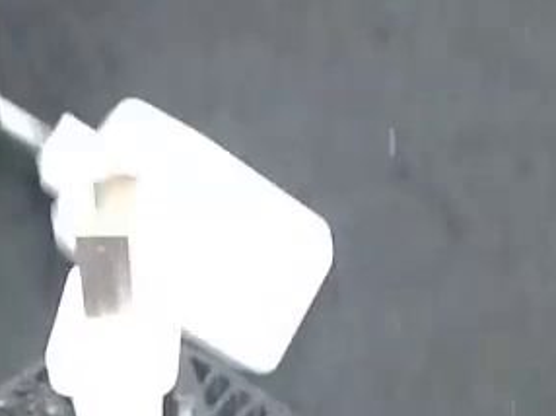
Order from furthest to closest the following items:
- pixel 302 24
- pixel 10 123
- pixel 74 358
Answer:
1. pixel 302 24
2. pixel 10 123
3. pixel 74 358

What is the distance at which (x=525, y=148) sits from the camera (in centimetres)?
21.7

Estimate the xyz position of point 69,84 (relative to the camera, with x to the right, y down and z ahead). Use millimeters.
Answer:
(-42, -25, 176)

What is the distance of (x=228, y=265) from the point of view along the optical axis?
0.174 metres

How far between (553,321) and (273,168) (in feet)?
0.255

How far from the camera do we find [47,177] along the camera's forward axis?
0.560 feet

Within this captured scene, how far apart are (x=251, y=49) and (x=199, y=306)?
58 mm

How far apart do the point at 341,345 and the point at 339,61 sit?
0.205ft

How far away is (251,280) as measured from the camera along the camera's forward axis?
17.6cm

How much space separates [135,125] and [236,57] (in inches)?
1.14

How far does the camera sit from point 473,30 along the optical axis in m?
0.214

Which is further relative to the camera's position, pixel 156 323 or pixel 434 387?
pixel 434 387

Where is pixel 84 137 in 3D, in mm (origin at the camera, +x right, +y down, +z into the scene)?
(-39, -14, 175)

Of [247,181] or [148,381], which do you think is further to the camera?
[247,181]

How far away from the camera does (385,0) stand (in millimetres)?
206

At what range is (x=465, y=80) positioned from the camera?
0.212 meters

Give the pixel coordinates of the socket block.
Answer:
[228, 267]

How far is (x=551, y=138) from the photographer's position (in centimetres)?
22.0
